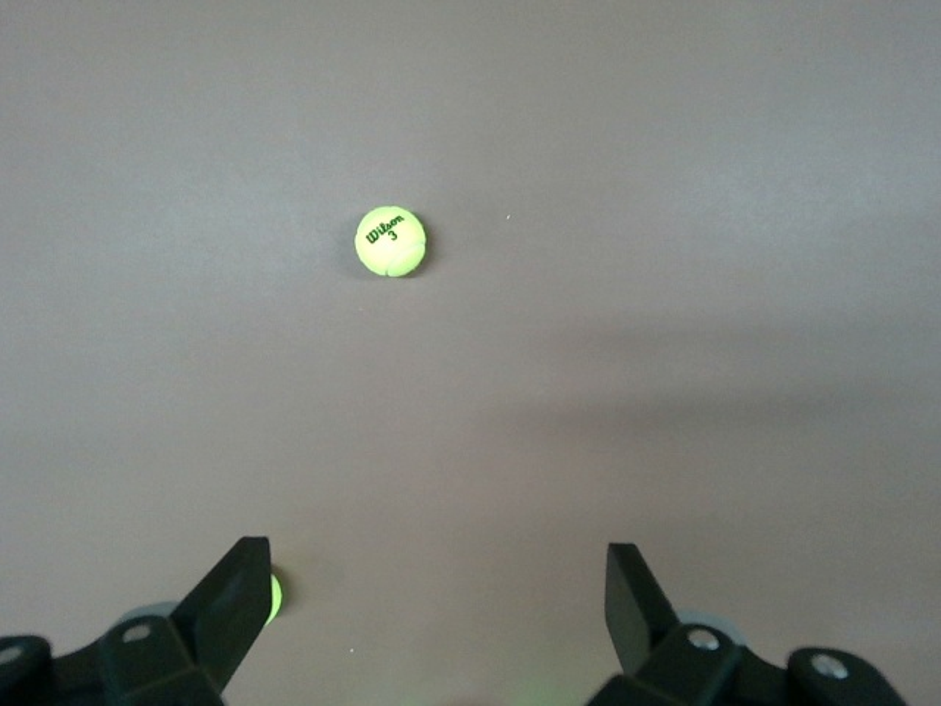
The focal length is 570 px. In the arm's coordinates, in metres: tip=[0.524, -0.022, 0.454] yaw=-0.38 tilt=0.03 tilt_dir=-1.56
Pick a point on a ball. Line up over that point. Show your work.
Ball: pixel (390, 234)
Spot straight below the gripper: (461, 367)
Gap right in the picture: about -0.062 m
Gap up in the picture: about 0.137 m
Picture right, in the arm's axes = (cos(yaw), sin(yaw)) = (cos(-0.38), sin(-0.38)) = (0.929, -0.371)
Picture up, in the arm's axes = (-sin(yaw), cos(yaw)) = (0.371, 0.929)
Move = gap right * picture right + gap up * picture up = -0.062 * (0.929, -0.371) + 0.137 * (0.371, 0.929) = (-0.007, 0.150) m
Goal = tip + move = (0.524, -0.022) + (-0.007, 0.150) = (0.517, 0.128) m
Length of the move = sqrt((-0.007)^2 + 0.150^2) = 0.150 m
Already lined up (within 0.02 m)? 0.150 >= 0.02, so no
